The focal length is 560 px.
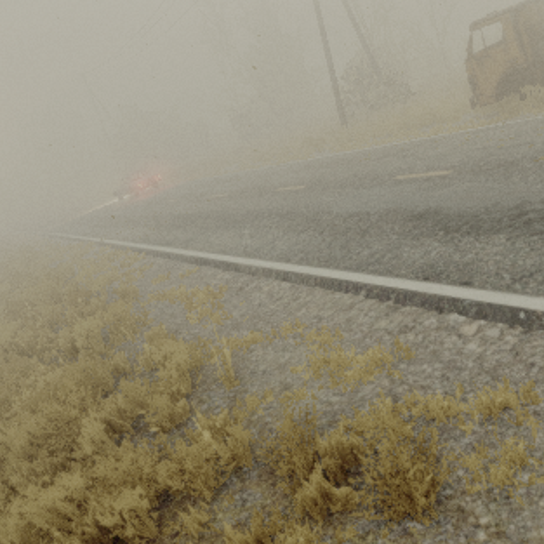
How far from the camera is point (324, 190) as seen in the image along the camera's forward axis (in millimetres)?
13104

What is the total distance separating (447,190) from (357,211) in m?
1.71

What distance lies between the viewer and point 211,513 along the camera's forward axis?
14.7ft

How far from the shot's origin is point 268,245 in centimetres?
1062

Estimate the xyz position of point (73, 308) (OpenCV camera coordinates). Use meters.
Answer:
(-4.05, 0.71, 11.33)

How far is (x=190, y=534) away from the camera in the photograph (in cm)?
441

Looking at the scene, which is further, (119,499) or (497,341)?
(497,341)

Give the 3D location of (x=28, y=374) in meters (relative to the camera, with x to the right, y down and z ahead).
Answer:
(-3.80, 1.57, 8.73)

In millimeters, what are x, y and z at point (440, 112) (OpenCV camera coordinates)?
(5316, -5093, 17369)

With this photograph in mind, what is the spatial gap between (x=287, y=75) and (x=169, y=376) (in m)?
34.8

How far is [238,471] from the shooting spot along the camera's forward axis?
4.82m

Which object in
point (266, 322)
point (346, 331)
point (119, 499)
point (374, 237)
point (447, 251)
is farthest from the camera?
point (374, 237)

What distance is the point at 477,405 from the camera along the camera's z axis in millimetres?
4414

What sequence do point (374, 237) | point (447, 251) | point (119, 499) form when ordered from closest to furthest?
point (119, 499), point (447, 251), point (374, 237)

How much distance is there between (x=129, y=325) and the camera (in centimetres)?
925

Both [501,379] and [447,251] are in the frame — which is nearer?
[501,379]

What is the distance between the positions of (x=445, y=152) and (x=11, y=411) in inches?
379

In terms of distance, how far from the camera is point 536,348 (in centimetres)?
476

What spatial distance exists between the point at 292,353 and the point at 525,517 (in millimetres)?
3367

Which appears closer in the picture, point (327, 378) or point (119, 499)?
point (119, 499)

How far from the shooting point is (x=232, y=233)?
42.2ft

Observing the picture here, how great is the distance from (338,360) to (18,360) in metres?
6.81

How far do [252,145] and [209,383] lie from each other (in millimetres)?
30301
